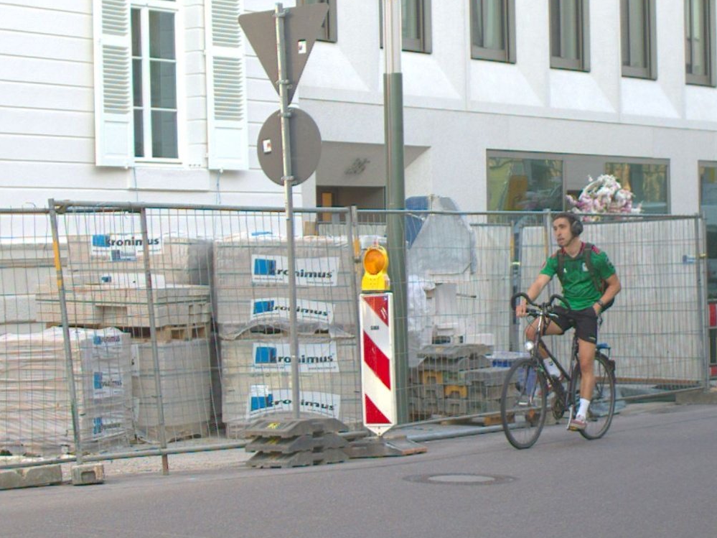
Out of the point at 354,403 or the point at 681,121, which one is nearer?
the point at 354,403

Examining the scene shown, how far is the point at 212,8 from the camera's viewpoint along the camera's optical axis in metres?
28.9

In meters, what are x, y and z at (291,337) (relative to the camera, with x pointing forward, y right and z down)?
(21.33, -0.59, 0.59)

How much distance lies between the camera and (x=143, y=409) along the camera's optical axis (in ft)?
66.9

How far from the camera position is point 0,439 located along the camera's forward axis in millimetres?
20608

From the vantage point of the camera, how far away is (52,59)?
26108mm

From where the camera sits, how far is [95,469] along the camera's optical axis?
1680 centimetres

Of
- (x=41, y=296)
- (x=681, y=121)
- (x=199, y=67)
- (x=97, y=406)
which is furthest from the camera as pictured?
(x=681, y=121)

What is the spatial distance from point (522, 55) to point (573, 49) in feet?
3.28

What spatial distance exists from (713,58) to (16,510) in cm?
2895

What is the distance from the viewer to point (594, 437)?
20097mm

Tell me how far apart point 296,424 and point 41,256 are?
8.09 metres

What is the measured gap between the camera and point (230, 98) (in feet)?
95.0

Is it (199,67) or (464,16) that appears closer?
(199,67)

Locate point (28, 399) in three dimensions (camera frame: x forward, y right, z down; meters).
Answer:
(19.74, -2.66, 1.04)

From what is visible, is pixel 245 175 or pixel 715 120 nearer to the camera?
pixel 245 175

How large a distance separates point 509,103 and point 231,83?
7897mm

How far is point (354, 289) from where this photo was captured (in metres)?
21.4

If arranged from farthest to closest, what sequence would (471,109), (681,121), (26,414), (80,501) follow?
(681,121) > (471,109) > (26,414) > (80,501)

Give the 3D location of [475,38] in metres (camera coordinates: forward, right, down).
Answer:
(35.24, 1.68, -3.27)

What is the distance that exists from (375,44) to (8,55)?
848 centimetres

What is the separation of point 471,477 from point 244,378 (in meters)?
5.15

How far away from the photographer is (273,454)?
1967 cm
